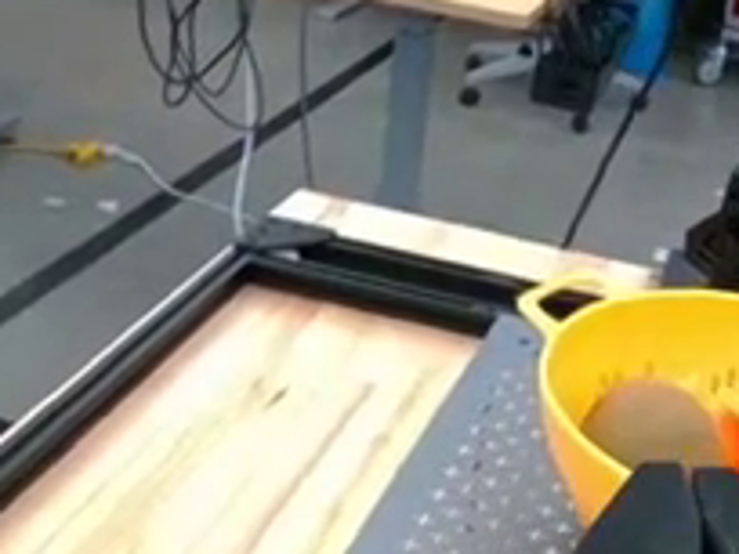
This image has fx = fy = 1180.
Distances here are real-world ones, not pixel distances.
Question: How far do you reckon the spot at [436, 544] is from the spot at [418, 508]?
Answer: 0.8 in.

Question: How far away does the spot at [548, 38] sit from the point where this was shot?
Answer: 122.6 in.

Question: Length of the straight line joining the spot at [548, 38] and the spot at [469, 204]?
Answer: 19.3 in.

Question: If I'm looking through this camera, how far away is the spot at [418, 508]?
Answer: 16.9 in.

Question: Depth to the spot at [117, 27], please.
Answer: 170.8 in.

Question: Give the 3D distance separating the spot at [385, 541] and the spot at [117, 27].
Answer: 162.6 in.

Question: Can you see whether the spot at [469, 204] or the spot at [298, 371] is farther from the camera?
Answer: The spot at [469, 204].

Question: From this vantage point, how far off is the spot at [385, 541]?
Answer: 16.2 in.

